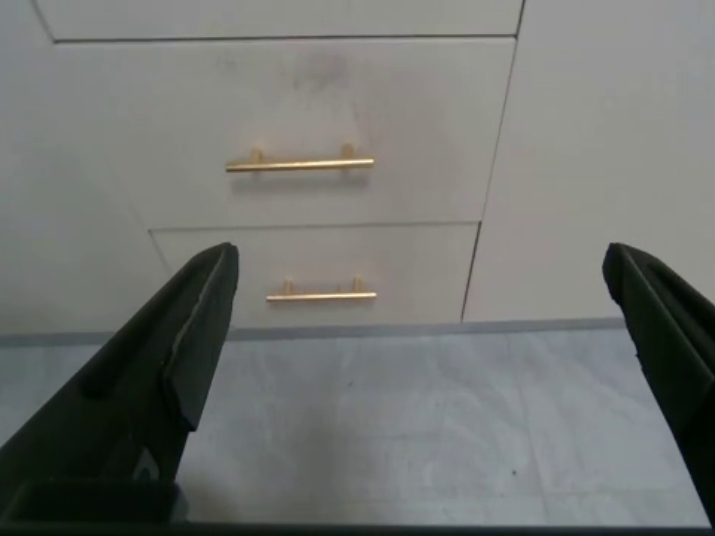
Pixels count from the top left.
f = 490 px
Before I go further, how long is the drawer seen at x=197, y=103?
[A] 399 millimetres
[B] 918 millimetres
[C] 263 millimetres
[D] 606 millimetres
A
How far back from the lens is the drawer seen at x=197, y=103?
[A] 447 millimetres
[B] 1719 millimetres
[C] 3371 millimetres
[D] 877 millimetres
A
